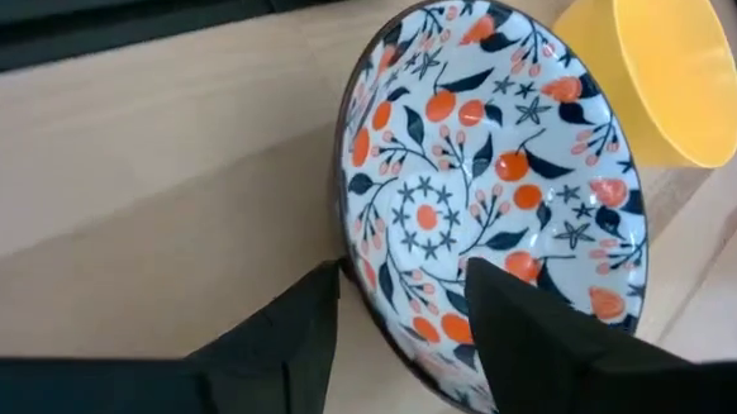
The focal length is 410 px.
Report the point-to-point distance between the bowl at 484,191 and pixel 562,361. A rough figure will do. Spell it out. One hundred two millimetres.
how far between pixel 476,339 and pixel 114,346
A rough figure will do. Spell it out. Ninety-five millimetres.
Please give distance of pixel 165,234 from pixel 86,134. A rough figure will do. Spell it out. Thirty-six millimetres.
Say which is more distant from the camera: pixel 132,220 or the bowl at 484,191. The bowl at 484,191.
